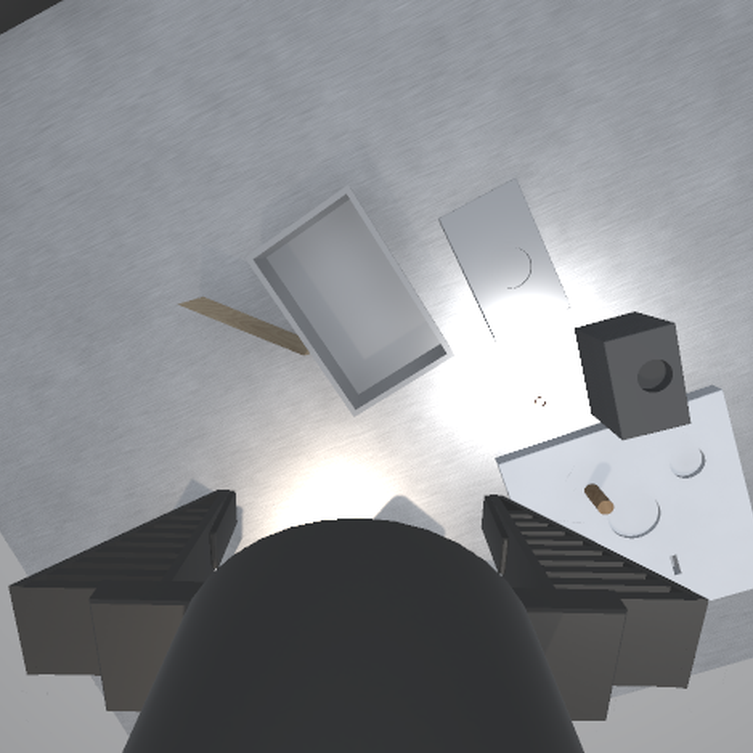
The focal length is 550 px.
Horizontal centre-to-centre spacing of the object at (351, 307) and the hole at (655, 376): 21.8 cm
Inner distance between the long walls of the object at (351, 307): 8.1 cm
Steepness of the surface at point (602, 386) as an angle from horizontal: 90°
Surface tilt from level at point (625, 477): 0°
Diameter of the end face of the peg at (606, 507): 1.2 cm
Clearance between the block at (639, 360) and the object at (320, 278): 10.1 cm
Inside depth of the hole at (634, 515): 0.4 cm
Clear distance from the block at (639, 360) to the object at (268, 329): 21.0 cm
